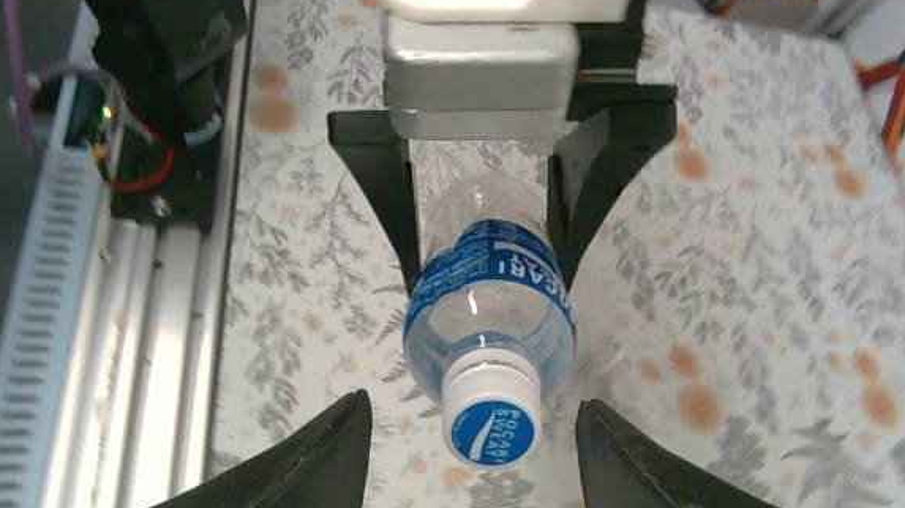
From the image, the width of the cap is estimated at 0.029 m.
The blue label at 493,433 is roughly 0.024 m across.
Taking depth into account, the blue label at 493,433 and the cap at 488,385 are 0.014 m apart.
